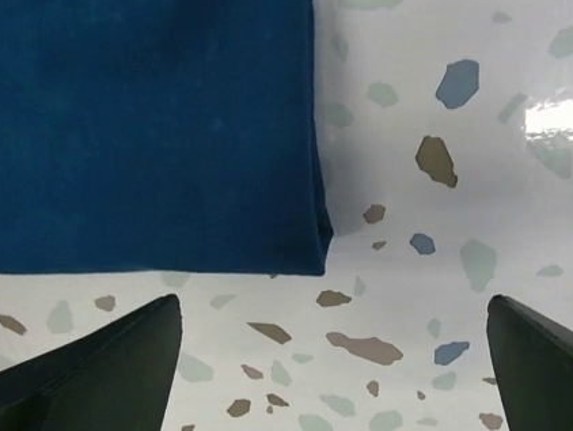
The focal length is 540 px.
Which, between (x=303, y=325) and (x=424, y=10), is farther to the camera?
(x=303, y=325)

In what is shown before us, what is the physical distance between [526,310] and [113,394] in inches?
3.71

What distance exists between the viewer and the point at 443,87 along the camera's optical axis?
0.17 meters

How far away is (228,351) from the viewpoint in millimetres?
228

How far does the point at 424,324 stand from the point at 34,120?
15.7 cm

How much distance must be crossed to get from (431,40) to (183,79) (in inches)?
3.06

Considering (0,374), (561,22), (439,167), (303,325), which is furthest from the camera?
(303,325)

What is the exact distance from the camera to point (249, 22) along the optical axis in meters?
0.17

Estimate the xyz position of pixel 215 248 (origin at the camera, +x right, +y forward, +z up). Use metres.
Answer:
(-0.025, 0.193, -0.012)

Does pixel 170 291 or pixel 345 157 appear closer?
pixel 345 157

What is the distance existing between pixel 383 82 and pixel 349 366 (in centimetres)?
11.5

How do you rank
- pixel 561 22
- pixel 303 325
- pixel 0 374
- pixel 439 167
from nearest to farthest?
pixel 0 374 < pixel 561 22 < pixel 439 167 < pixel 303 325

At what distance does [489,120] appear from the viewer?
0.545ft

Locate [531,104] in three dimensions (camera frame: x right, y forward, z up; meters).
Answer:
(0.076, 0.161, 0.035)

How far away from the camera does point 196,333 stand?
228mm

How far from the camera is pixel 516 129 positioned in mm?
165

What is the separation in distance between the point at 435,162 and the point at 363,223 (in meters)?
0.03

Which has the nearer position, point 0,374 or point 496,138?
point 0,374

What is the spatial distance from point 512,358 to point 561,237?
72 mm

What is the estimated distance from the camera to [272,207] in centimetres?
18.4

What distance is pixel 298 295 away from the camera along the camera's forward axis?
8.22 inches

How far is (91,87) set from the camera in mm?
181

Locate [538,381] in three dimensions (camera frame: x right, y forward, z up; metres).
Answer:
(0.052, 0.105, -0.034)
